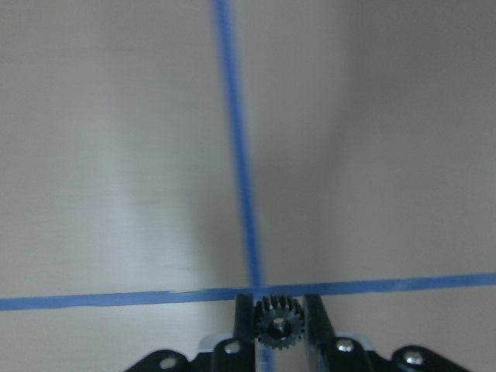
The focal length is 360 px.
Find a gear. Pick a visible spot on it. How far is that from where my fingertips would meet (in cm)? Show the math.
Where the fingertips would meet: at (277, 316), depth ~ 16.0 cm
Gear: at (280, 321), depth ~ 13.8 cm
Forward = object depth - fingertip depth = 13.8 - 16.0 = -2.2 cm
Right of the fingertips ~ -0.1 cm
Down from the fingertips ~ -0.6 cm
Distance = sqrt(forward**2 + right**2 + down**2) = sqrt((-2.2)**2 + (-0.1)**2 + (-0.6)**2) = 2.3 cm
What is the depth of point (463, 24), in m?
0.230
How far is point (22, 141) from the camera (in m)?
0.248
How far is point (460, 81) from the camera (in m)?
0.238
